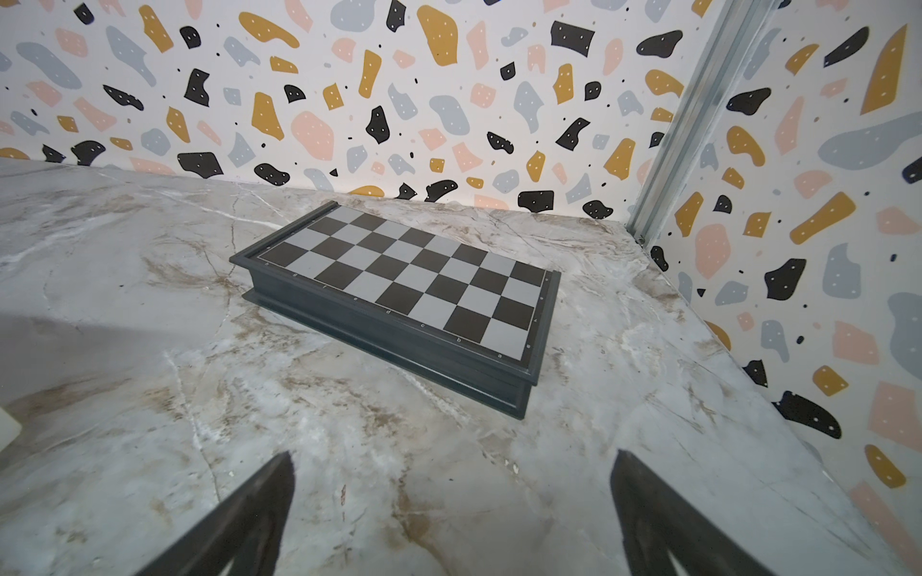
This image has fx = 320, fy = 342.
Operator question: is the black-and-grey chequered board at [399, 279] on the right of the gripper? Yes or no? No
With 100 mm more along my pointing direction, would I still be short of the black-and-grey chequered board at [399, 279]? Yes or no? Yes
